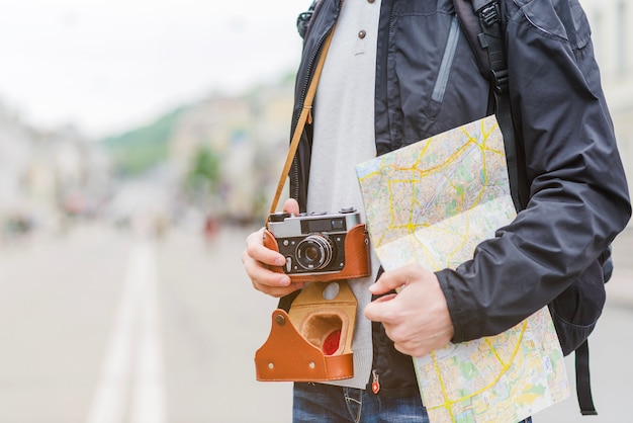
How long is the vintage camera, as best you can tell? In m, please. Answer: 0.14 meters.
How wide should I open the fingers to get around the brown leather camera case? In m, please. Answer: 0.13 meters.
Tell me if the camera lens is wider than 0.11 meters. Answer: Nope.
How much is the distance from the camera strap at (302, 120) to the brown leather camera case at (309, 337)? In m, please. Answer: 0.31 meters.
